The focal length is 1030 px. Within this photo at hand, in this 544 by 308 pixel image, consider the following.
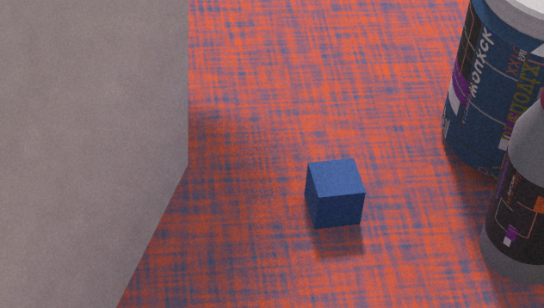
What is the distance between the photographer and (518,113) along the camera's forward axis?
1.693ft

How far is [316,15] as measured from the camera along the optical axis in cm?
65.2

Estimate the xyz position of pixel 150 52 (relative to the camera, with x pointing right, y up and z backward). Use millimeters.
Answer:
(-52, 43, -440)

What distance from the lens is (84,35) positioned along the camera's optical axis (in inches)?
14.24

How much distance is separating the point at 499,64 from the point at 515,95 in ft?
0.059

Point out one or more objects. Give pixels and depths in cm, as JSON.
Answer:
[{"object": "block", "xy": [334, 193], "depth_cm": 51.3}, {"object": "jar", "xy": [533, 32], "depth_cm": 48.5}]

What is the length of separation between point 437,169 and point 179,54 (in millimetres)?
164

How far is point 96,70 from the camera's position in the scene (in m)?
0.382

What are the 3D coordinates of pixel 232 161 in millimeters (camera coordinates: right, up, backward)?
(-21, -4, -558)

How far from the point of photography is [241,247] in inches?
20.34

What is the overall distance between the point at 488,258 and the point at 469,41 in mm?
110

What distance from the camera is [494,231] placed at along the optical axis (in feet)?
1.650

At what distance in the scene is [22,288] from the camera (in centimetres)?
36.4

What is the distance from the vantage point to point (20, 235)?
0.350 meters
